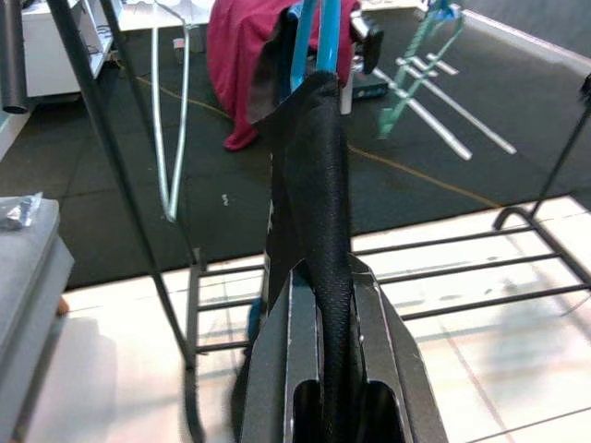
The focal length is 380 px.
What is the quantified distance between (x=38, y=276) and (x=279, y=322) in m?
0.953

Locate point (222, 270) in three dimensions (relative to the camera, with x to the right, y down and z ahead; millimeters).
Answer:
(-220, 154, 1074)

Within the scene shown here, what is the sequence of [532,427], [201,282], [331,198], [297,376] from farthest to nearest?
[201,282], [532,427], [331,198], [297,376]

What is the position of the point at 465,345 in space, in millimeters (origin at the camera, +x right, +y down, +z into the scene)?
(406, 313, 908)

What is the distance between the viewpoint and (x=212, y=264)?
45.21 inches

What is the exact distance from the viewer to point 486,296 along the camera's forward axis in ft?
3.300

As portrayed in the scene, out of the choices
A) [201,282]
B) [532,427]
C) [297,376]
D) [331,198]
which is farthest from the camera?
[201,282]

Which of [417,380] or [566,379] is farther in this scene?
[566,379]

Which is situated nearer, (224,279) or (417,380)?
(417,380)

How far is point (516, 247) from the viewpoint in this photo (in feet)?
3.645

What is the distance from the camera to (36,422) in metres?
0.845

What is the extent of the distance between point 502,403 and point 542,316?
0.281m

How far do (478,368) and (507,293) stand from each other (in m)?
0.253

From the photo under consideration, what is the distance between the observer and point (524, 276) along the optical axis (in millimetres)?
1049

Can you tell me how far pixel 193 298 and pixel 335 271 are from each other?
90.9 centimetres

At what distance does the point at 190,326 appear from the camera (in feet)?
2.856

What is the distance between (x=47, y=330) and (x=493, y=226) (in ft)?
4.124

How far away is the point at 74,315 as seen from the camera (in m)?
1.059

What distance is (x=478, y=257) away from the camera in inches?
43.36

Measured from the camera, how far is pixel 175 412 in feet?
2.782

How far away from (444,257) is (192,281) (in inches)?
28.28

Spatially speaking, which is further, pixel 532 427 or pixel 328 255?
pixel 532 427

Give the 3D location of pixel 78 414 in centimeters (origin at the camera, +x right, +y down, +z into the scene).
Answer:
(-50.3, 45.3, 85.2)
